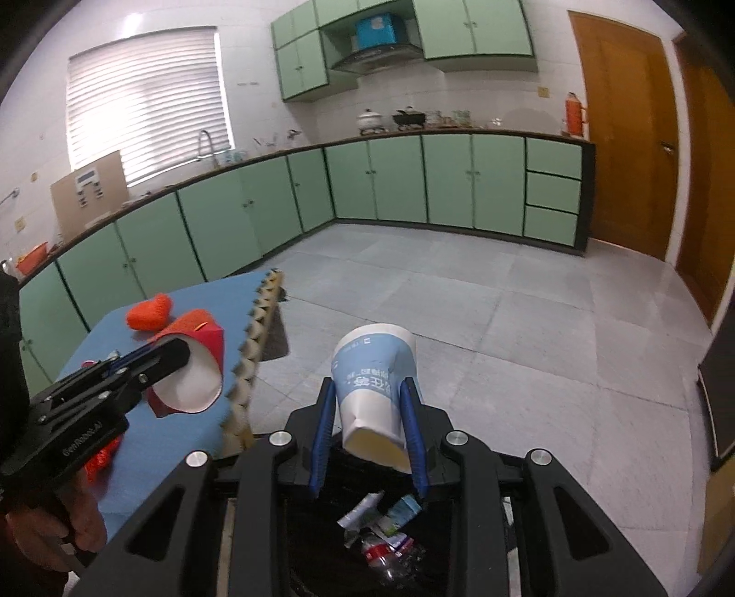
**Question:** When you look at this picture and think about how far things are from the camera, which would you say is nearer, point <459, 130> or the blue cup at <375, 376>?
**Answer:** the blue cup at <375, 376>

**Question:** When you look at this picture and think about how far things are from the camera, which would you say is nearer, the grey tiled floor at <505, 321> or point <553, 209>?
**Answer:** the grey tiled floor at <505, 321>

**Question:** When you look at this picture and think about how far things are from the camera, which would you say is nearer, the black bin at <367, 541> or point <260, 167>?
**Answer:** the black bin at <367, 541>

**Question:** When you look at this picture and think about how far things are from the camera, which would you say is nearer, point <510, 341> or point <453, 152>?
**Answer:** point <510, 341>

**Question:** When you look at this picture and think about how far things are from the camera, which would you say is nearer, point <357, 315> or point <450, 107>?
**Answer:** point <357, 315>

**Question:** Give an estimate of the distance between the blue cup at <375, 376> and the grey tiled floor at <505, 321>.
**Answer:** 1.14 m

**Question:** need distance the black bin at <367, 541> to point <357, 315>
**Answer:** 0.95 m

